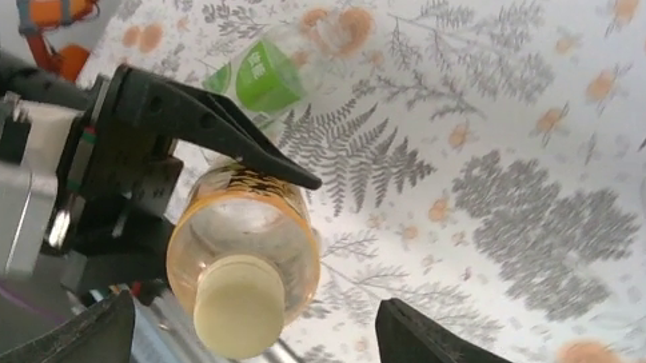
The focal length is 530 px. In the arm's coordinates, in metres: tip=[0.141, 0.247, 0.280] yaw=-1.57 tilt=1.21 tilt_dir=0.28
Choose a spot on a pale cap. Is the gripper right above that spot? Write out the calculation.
Pale cap: at (240, 304)
Where the gripper would land: (490, 346)
Error right in the picture: about -0.015 m
Error up in the picture: about 0.002 m
Picture right, in the arm's axes = (cos(yaw), sin(yaw)) = (cos(-1.57), sin(-1.57)) = (0.001, -1.000)
Picture up, in the arm's axes = (-sin(yaw), cos(yaw)) = (1.000, 0.001)
Move = error right * picture right + error up * picture up = -0.015 * (0.001, -1.000) + 0.002 * (1.000, 0.001) = (0.002, 0.015) m
Goal = tip + move = (0.141, 0.247) + (0.002, 0.015) = (0.143, 0.262) m
Distance to move = sqrt(0.002^2 + 0.015^2) = 0.015 m
Lined up (within 0.02 m)? 0.015 < 0.02, so yes
